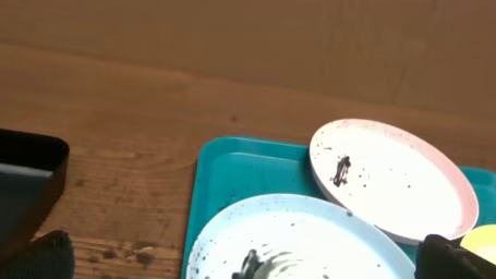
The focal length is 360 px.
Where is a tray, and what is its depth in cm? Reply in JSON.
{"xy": [250, 167], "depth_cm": 40.1}
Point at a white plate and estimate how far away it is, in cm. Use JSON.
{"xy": [335, 271], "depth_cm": 29.5}
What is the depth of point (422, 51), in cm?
59.4
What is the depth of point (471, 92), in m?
0.628
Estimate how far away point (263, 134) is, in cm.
47.2
